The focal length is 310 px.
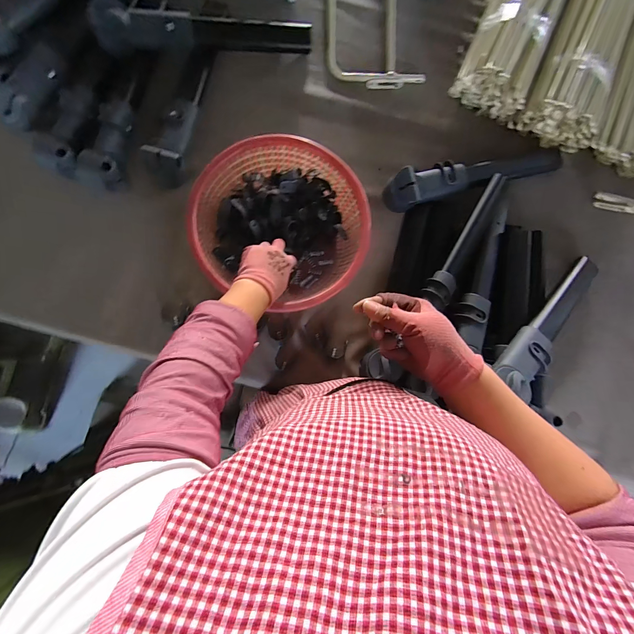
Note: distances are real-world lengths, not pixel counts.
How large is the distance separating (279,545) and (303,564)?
16 mm

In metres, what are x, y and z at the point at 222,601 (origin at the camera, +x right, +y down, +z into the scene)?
(-0.045, 0.135, 0.146)

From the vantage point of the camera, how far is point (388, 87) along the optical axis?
0.654m

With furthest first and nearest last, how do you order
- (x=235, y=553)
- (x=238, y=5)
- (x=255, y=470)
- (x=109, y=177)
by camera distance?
(x=238, y=5), (x=109, y=177), (x=255, y=470), (x=235, y=553)

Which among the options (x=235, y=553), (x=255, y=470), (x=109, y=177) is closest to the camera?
(x=235, y=553)

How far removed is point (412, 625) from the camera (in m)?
0.141

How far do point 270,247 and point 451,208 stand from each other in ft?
1.213

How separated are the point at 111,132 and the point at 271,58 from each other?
36.1 cm

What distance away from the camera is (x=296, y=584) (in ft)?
0.502

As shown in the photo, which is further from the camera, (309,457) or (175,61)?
(175,61)

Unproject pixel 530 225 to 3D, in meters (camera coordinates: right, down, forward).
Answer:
(0.448, -0.192, 0.646)

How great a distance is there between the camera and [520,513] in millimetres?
182

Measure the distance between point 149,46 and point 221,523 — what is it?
76.9cm

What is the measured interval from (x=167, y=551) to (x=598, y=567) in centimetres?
23.2

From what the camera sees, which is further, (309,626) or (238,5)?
(238,5)

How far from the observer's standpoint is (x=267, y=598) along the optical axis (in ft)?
0.482

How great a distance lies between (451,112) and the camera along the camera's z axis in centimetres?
66.3

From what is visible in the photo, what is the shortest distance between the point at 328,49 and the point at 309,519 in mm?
836

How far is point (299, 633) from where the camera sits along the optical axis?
13.7 cm

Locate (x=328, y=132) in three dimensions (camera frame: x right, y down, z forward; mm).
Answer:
(23, -376, 625)

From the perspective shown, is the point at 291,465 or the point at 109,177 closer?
the point at 291,465

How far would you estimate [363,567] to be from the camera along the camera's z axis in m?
0.165

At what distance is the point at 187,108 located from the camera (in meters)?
0.584
